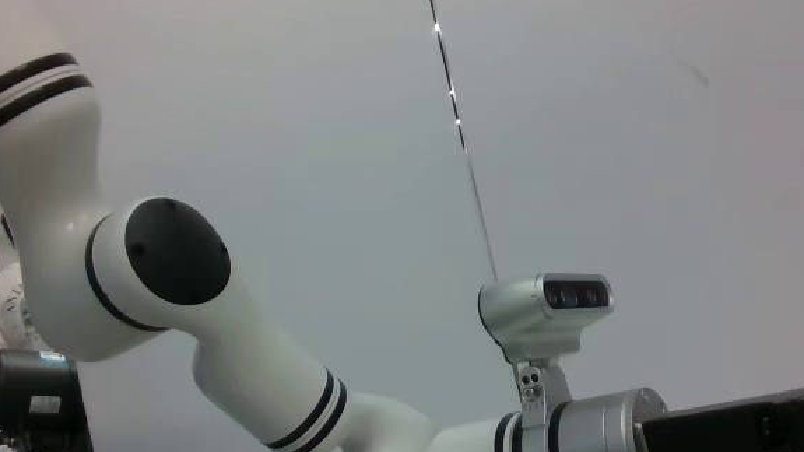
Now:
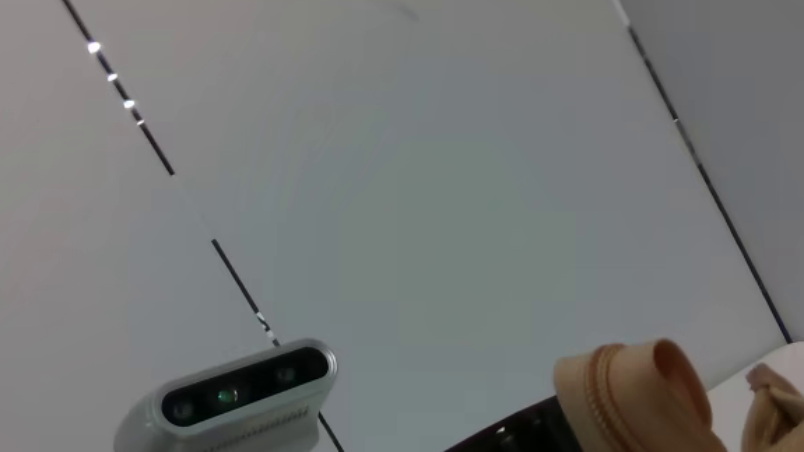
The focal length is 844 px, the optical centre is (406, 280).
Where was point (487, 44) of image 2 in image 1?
[765, 128]
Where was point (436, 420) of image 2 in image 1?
hidden
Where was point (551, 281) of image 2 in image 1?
[767, 348]
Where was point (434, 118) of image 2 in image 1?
[701, 174]
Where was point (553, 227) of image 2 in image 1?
[782, 300]
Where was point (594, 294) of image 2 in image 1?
out of view
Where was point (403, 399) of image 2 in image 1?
hidden
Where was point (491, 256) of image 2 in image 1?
[718, 307]
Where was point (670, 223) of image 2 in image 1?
out of view
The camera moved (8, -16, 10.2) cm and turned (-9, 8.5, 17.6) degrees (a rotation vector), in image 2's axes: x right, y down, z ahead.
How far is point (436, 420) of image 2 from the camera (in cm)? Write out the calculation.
Match in image 1: hidden, so can't triangulate
Depth by eye: about 76.2 cm
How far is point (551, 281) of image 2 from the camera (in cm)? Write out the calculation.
Match in image 1: (767, 348)
Lens distortion: small
With the camera's turn undone = (767, 348) rotated by (9, -8.5, -17.6) degrees = (615, 128)
Shift in y = 128 - 281 = -153 px
Pixels from centre = 128 - 280 = -152 px
Depth = (focal length * move down - pixels from centre * move ahead) / shift = (844 * (-16) - (-152) * 10.2) / (-153) = (-13504 - (-1550.4)) / (-153) = -11953.6 / (-153) = 78.1 cm
